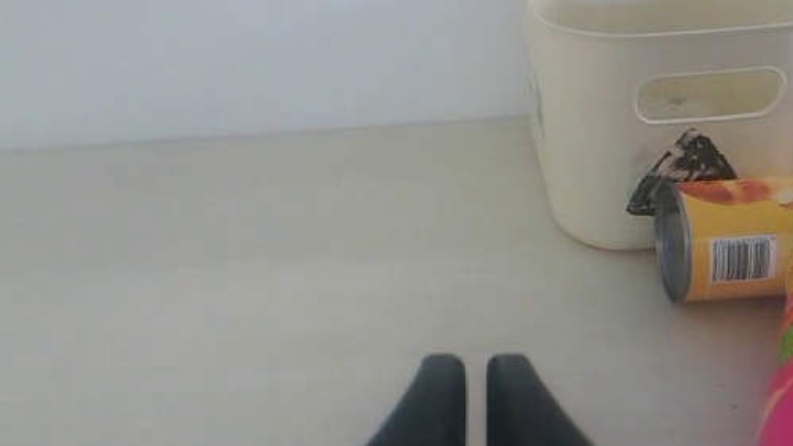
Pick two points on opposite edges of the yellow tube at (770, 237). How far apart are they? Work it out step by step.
Physical size ≈ 6.3 cm
Edges: (767, 178), (774, 295)
Size in the image = √((774 - 767)² + (295 - 178)²) = 117 px
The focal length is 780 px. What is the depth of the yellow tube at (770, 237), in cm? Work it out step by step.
Distance = focal length × physical size / size in the image = 780 × 6.3 / 117 = 42.0 cm
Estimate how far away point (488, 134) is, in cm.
66.9
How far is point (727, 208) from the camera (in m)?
0.415
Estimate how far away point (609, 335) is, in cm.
43.3
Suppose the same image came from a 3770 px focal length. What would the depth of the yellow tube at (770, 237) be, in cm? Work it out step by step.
Distance = focal length × physical size / size in the image = 3770 × 6.3 / 117 = 203.0 cm
